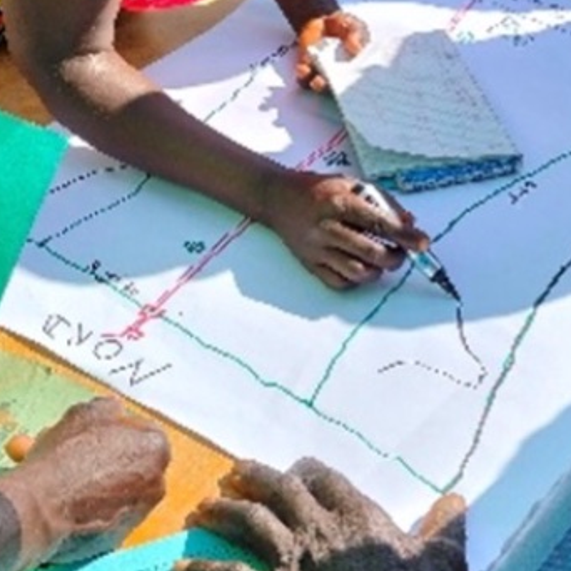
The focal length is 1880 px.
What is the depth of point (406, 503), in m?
1.24
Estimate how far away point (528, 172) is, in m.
1.55
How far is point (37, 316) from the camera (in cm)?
134.7
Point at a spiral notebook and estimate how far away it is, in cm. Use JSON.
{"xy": [416, 112], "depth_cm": 158.0}
